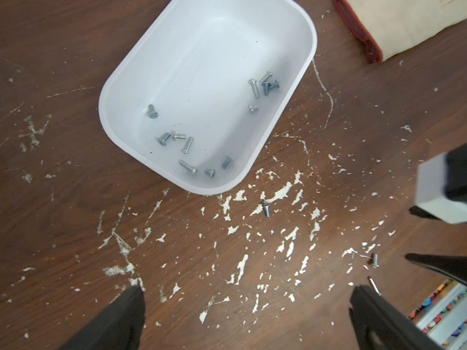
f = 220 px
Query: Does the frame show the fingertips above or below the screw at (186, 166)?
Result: Below
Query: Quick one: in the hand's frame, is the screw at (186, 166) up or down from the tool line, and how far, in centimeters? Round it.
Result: down: 2
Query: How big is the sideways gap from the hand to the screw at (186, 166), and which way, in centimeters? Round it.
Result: left: 7
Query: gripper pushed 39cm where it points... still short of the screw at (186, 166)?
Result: No
